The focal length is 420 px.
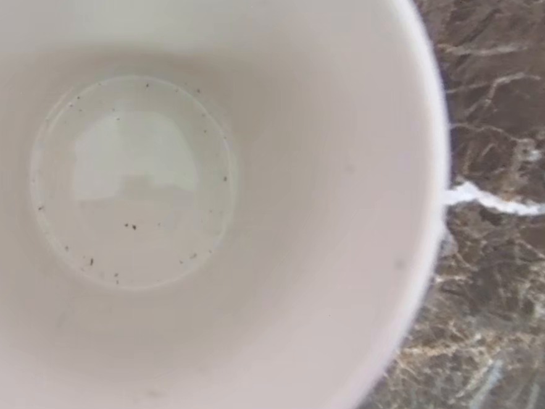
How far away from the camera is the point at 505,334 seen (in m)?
0.187

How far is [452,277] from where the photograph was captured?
181 mm

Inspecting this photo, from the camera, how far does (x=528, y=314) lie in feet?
0.624

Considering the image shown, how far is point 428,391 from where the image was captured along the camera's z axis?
0.178 meters

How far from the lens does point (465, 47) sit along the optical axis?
182mm

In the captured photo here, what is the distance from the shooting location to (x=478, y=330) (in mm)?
184

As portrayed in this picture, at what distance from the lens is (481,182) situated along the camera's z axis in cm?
18.4

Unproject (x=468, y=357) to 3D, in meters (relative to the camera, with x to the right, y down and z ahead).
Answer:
(0.066, 0.050, 0.183)

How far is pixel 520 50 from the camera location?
0.189m

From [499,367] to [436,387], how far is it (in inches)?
0.97

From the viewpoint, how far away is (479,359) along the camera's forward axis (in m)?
0.184

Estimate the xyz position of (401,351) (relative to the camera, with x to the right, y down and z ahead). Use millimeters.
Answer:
(42, 48, 175)

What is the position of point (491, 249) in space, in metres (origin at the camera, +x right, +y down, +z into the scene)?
(0.076, 0.014, 0.185)

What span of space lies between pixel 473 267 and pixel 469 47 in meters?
0.077
